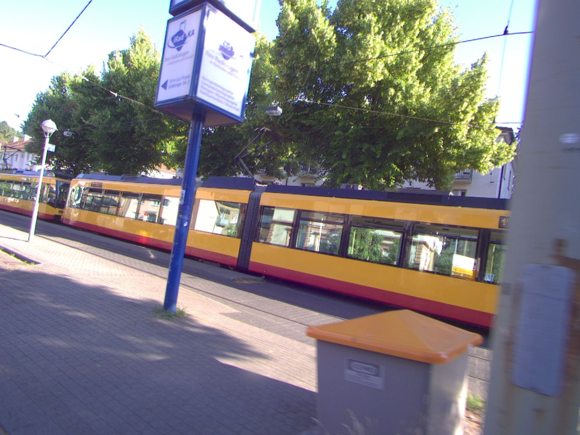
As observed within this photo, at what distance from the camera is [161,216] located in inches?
617

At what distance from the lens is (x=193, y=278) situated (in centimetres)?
1037

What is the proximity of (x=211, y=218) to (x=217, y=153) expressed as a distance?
18.2ft

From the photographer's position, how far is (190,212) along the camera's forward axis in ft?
18.0

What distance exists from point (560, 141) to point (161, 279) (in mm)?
9402

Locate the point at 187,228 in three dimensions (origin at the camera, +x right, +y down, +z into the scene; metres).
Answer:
(-1.57, 0.16, 5.47)

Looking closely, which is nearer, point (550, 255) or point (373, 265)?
point (550, 255)

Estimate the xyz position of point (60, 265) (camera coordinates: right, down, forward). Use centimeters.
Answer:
(-539, 108, 827)

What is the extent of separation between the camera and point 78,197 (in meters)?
21.3

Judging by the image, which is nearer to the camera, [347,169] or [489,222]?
[489,222]

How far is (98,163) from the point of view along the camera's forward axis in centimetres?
2947

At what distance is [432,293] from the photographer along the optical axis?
361 inches

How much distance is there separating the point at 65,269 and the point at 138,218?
30.6ft

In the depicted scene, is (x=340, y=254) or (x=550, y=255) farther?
(x=340, y=254)

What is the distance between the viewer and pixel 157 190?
16.2 metres

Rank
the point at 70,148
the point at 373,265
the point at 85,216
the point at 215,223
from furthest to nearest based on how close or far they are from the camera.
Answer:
the point at 70,148 > the point at 85,216 > the point at 215,223 > the point at 373,265

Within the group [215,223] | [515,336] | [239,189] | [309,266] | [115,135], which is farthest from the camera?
[115,135]

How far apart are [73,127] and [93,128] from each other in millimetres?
3530

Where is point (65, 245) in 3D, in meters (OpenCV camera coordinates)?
(-8.56, 1.03, 13.44)

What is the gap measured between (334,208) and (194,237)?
6.13 metres

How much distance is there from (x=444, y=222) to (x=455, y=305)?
6.61 ft

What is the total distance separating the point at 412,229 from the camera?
9.68 meters

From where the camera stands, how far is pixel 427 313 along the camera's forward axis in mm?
9148
